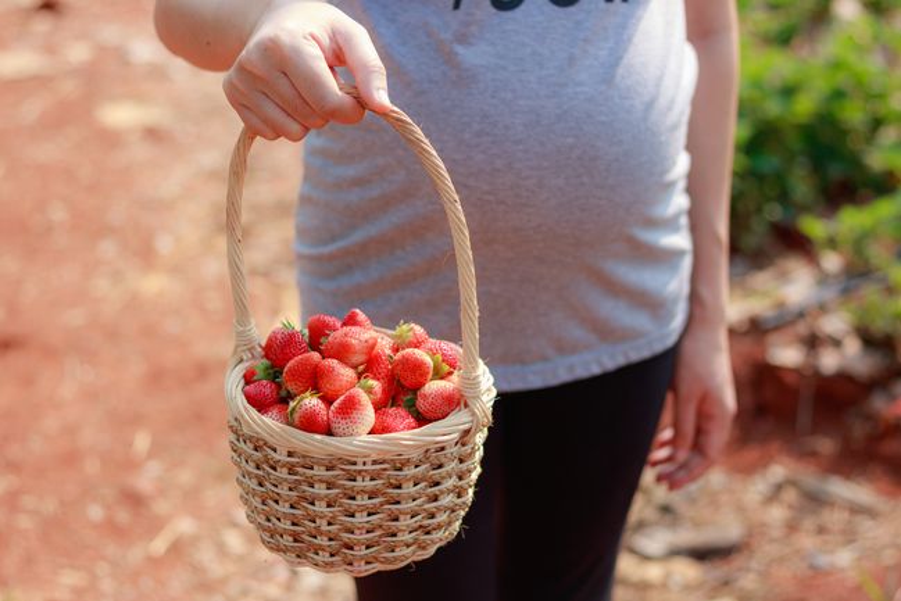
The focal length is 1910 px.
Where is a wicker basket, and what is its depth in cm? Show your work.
Location: (363, 471)
Edges: (354, 575), (358, 96)
Size in the image = sqrt((358 - 354)^2 + (575 - 96)^2) = 479 px
Physical size: about 32.2 cm
Distance = focal length * physical size / size in the image = 1910 * 32.2 / 479 = 128.4 cm
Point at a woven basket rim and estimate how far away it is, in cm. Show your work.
Location: (347, 443)
Edges: (231, 418), (469, 432)
Size in the image = sqrt((469 - 231)^2 + (432 - 418)^2) = 238 px
Physical size: about 15.6 cm
Distance = focal length * physical size / size in the image = 1910 * 15.6 / 238 = 125.2 cm
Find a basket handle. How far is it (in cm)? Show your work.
Location: (456, 228)
Edges: (228, 186), (478, 303)
Size in the image = sqrt((478 - 228)^2 + (303 - 186)^2) = 276 px
Physical size: about 18.4 cm
Distance = focal length * physical size / size in the image = 1910 * 18.4 / 276 = 127.3 cm
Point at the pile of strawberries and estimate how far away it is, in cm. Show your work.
Location: (353, 378)
Edges: (245, 375), (456, 378)
Size in the image = sqrt((456 - 245)^2 + (378 - 375)^2) = 211 px
Physical size: about 14.5 cm
Distance = focal length * physical size / size in the image = 1910 * 14.5 / 211 = 131.3 cm
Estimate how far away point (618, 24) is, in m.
1.47
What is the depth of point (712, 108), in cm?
167.8
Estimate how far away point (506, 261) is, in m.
1.47
